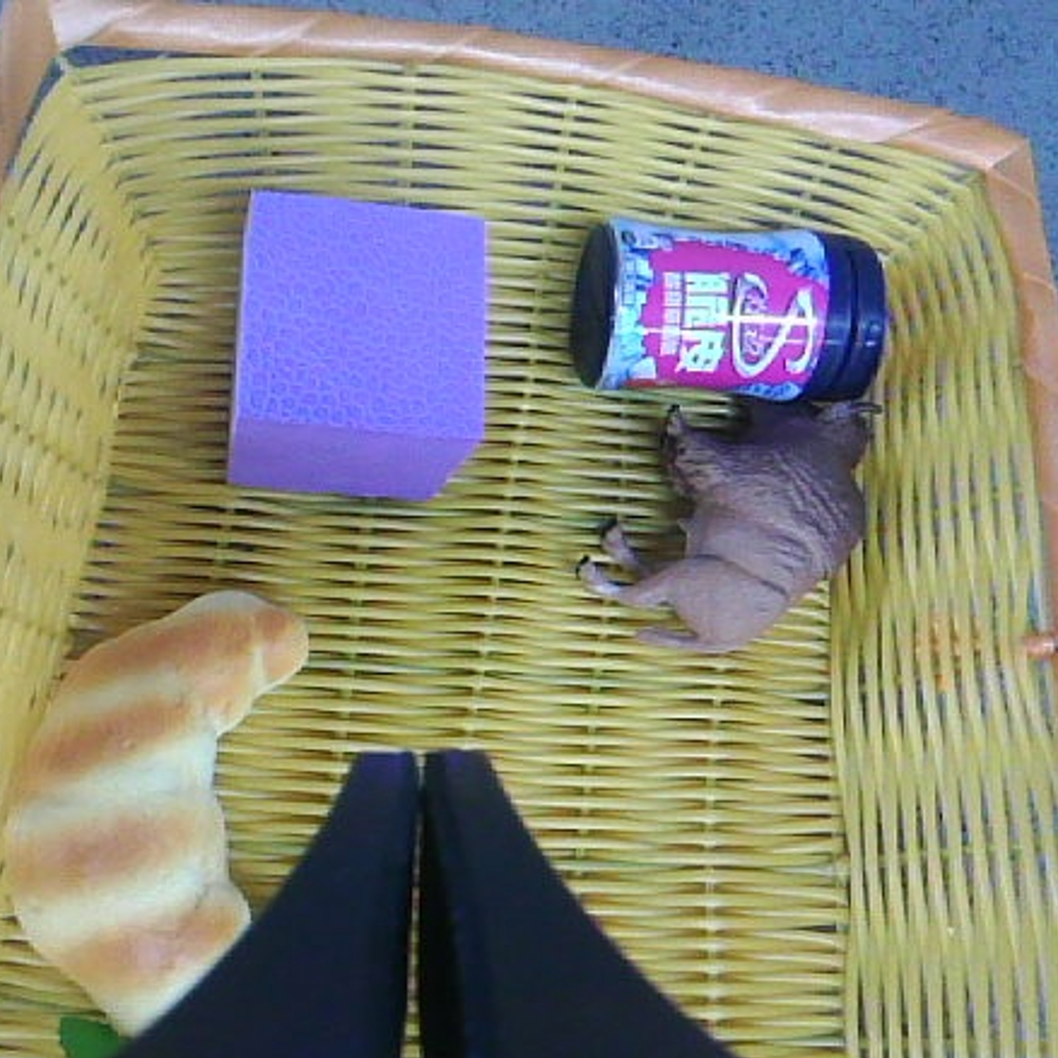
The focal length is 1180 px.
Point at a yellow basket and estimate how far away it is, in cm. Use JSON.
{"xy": [851, 830], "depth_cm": 32.3}
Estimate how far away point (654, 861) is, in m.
0.319
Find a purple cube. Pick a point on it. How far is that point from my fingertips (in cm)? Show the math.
Where the fingertips would meet: pixel (449, 876), depth ≈ 11.7 cm
Purple cube: pixel (360, 362), depth ≈ 28.7 cm
Ahead = object depth − fingertip depth = 28.7 − 11.7 = 17.0 cm
Right of the fingertips ≈ -1.7 cm
Down from the fingertips ≈ -7.7 cm
Straight-line distance = √(ahead² + right² + down²) = √(17.0² + (-1.7)² + (-7.7)²) = 18.7 cm
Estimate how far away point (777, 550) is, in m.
0.321
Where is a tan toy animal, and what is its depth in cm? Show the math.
Position in the image: (777, 519)
Edge pixels: (665, 644), (806, 405)
Apparent size = √((806 − 665)² + (644 − 405)²) = 277 px
True size ≈ 8.0 cm
Depth = focal length × true size ÷ apparent size = 1180 × 8.0 ÷ 277 = 34.1 cm
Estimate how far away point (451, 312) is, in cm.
29.5
